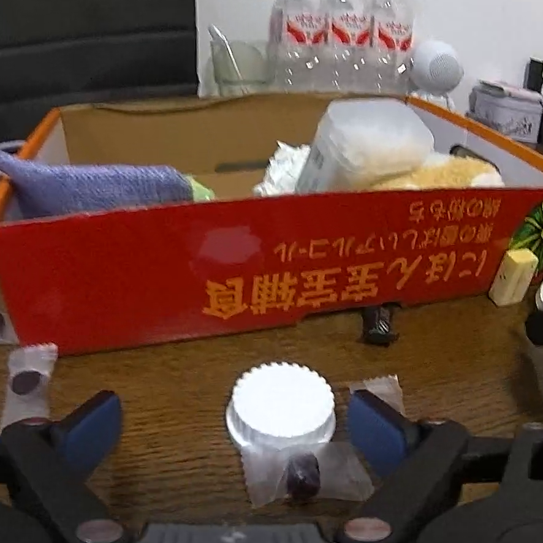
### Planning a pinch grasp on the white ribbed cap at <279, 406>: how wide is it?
Around 3.8 centimeters.

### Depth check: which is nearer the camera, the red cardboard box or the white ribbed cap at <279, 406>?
The white ribbed cap.

